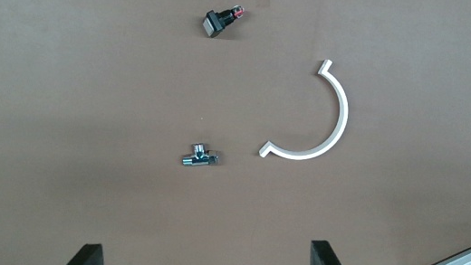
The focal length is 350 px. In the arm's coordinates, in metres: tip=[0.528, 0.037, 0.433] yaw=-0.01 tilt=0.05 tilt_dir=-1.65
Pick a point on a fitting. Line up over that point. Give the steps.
Fitting: pixel (201, 159)
Spot straight below the gripper: (226, 117)
Gap right in the picture ≈ -0.043 m
Gap up in the picture ≈ -0.068 m
Picture right, in the arm's axes = (cos(yaw), sin(yaw)) = (cos(-0.01), sin(-0.01)) = (1.000, -0.010)
Picture up, in the arm's axes = (-sin(yaw), cos(yaw)) = (0.010, 1.000)
Move = gap right · picture right + gap up · picture up = -0.043 · (1.000, -0.010) + (-0.068) · (0.010, 1.000) = (-0.044, -0.068) m
Target = tip + move = (0.528, 0.037) + (-0.044, -0.068) = (0.484, -0.031) m
Distance to move = √((-0.044)² + (-0.068)²) = 0.081 m
Already lined up (within 0.02 m)? 0.081 ≥ 0.02, so no
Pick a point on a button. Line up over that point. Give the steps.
Button: pixel (220, 20)
Spot straight below the gripper: (226, 117)
Gap right in the picture ≈ -0.005 m
Gap up in the picture ≈ 0.157 m
Picture right, in the arm's axes = (cos(yaw), sin(yaw)) = (cos(-0.01), sin(-0.01)) = (1.000, -0.010)
Picture up, in the arm's axes = (-sin(yaw), cos(yaw)) = (0.010, 1.000)
Move = gap right · picture right + gap up · picture up = -0.005 · (1.000, -0.010) + 0.157 · (0.010, 1.000) = (-0.003, 0.157) m
Target = tip + move = (0.528, 0.037) + (-0.003, 0.157) = (0.525, 0.194) m
Distance to move = √((-0.003)² + 0.157²) = 0.157 m
Already lined up (within 0.02 m)? 0.157 ≥ 0.02, so no
